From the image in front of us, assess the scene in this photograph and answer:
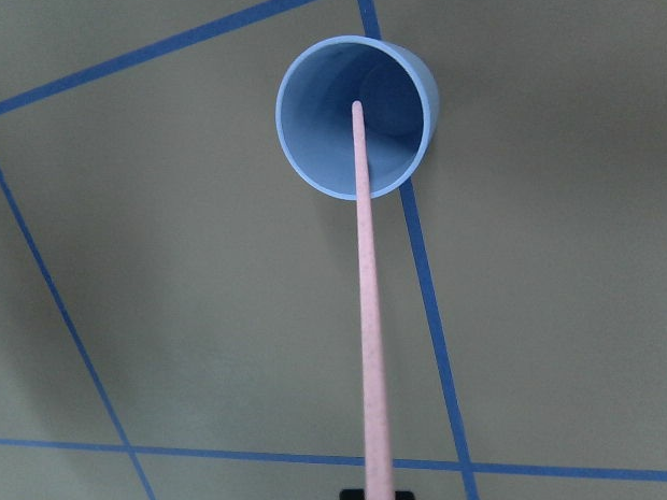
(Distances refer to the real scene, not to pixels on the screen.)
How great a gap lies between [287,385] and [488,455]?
0.613ft

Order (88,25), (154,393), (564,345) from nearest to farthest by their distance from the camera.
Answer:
(564,345)
(88,25)
(154,393)

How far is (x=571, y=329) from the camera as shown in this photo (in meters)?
0.353

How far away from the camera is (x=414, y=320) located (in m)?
0.395

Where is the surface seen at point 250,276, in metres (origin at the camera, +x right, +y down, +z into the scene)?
(-0.073, 0.023, 0.434)

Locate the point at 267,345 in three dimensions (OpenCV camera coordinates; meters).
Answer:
(-0.061, 0.088, 0.459)

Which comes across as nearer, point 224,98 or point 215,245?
point 224,98

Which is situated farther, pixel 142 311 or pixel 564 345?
pixel 142 311

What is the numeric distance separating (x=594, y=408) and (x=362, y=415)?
0.190 meters

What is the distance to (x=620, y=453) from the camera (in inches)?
14.86

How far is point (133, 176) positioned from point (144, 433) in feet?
1.028

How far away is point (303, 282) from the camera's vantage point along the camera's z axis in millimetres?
417

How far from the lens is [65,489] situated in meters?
0.690

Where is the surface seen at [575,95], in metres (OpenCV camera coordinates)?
(0.145, -0.093, 0.297)

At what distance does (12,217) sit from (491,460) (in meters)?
0.517

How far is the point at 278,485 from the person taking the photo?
20.86 inches

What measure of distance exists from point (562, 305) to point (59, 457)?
656 millimetres

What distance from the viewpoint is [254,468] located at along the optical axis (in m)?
0.532

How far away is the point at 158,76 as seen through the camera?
0.389m

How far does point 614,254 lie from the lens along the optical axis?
0.324 metres

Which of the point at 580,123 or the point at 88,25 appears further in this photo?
the point at 88,25

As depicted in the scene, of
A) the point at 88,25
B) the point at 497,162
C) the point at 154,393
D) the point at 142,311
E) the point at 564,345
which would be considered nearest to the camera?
the point at 497,162

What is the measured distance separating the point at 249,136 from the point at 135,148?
11.2cm
